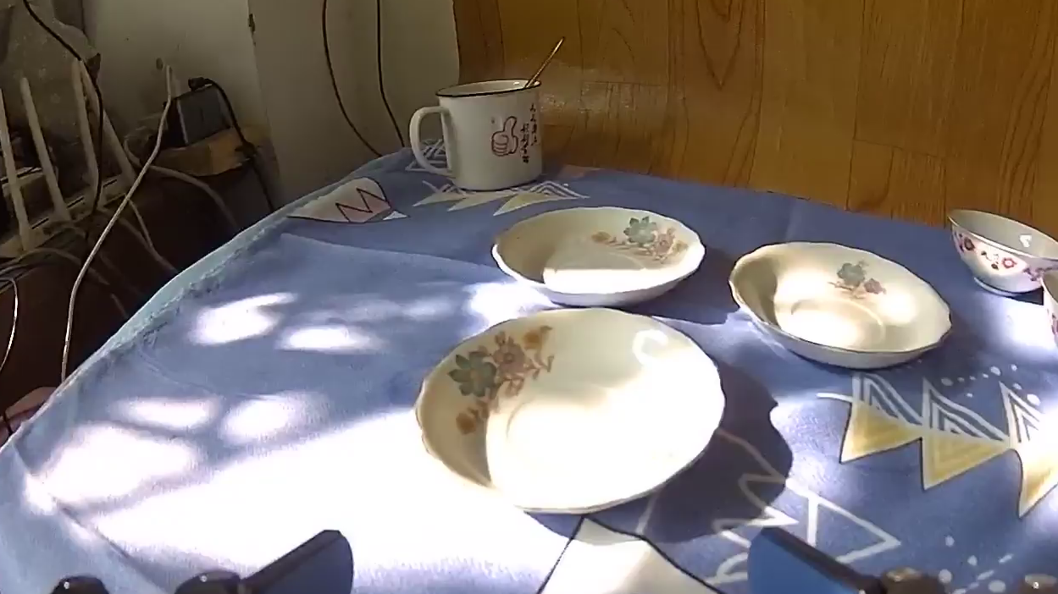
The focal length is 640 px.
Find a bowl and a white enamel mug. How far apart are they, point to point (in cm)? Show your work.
Bowl: pixel (578, 408), depth: about 26.3 cm
White enamel mug: pixel (490, 122), depth: about 48.0 cm
Gap across the image: about 23.3 cm
Depth gap = 48.0 - 26.3 = 21.7 cm
Distance = sqrt(gap across the image^2 + depth gap^2) = sqrt(23.3^2 + 21.7^2) = 31.8 cm
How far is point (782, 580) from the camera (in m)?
0.120
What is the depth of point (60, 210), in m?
0.453
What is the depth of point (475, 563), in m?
0.207
